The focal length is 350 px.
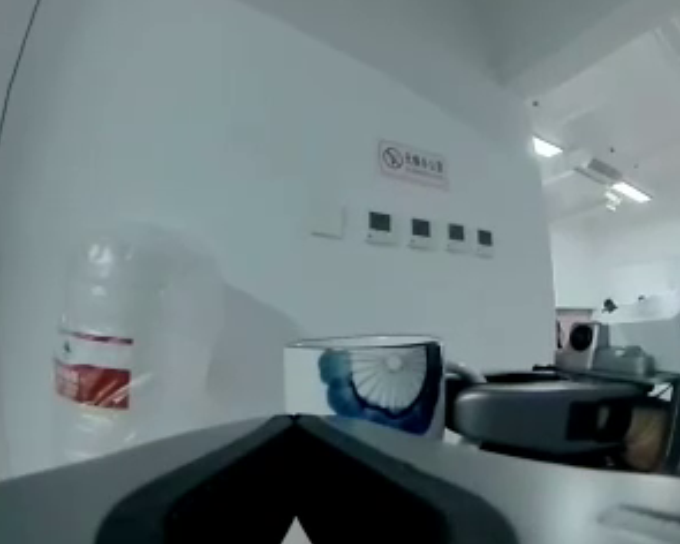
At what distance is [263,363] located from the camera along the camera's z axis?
0.75m

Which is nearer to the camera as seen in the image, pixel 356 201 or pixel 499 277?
pixel 356 201

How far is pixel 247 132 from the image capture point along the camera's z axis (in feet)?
2.62

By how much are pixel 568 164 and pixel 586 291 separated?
1.92 metres

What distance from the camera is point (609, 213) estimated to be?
14.013 feet

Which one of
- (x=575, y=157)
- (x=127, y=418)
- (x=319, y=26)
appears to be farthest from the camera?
(x=575, y=157)

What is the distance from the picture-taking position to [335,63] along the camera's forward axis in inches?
37.27

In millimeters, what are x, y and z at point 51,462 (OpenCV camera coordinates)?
(-567, 398, 519)

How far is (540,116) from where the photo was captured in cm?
309.4

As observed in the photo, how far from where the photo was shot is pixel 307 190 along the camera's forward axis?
85.0cm

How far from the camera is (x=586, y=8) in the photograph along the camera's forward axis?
3.323 ft

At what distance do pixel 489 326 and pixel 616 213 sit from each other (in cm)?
472.5

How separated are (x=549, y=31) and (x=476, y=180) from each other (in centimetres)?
79.9

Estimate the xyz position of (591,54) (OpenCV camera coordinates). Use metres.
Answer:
(1.056, -0.869, 1.133)

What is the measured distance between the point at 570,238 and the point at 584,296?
794 mm

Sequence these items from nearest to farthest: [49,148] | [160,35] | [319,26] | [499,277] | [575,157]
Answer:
[49,148]
[160,35]
[319,26]
[499,277]
[575,157]

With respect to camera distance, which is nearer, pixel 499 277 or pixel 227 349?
pixel 227 349

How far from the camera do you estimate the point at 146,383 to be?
436mm

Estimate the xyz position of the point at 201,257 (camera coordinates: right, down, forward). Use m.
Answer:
(-0.224, -0.023, 0.536)

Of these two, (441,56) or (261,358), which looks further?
(441,56)

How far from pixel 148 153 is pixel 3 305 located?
456 mm

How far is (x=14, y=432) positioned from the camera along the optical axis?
0.49 m

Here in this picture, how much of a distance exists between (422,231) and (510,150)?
23.86 inches
